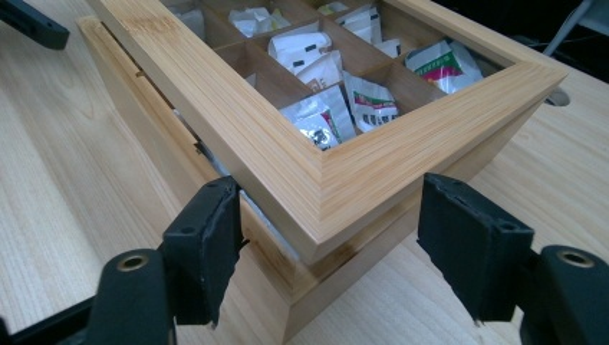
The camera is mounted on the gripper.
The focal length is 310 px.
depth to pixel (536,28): 175.9 cm
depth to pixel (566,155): 28.0 cm
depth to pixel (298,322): 14.1 cm
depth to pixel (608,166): 27.6 cm
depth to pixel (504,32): 180.0 cm
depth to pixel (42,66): 28.1 cm
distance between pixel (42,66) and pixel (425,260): 36.0 cm
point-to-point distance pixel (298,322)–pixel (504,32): 221.4 cm
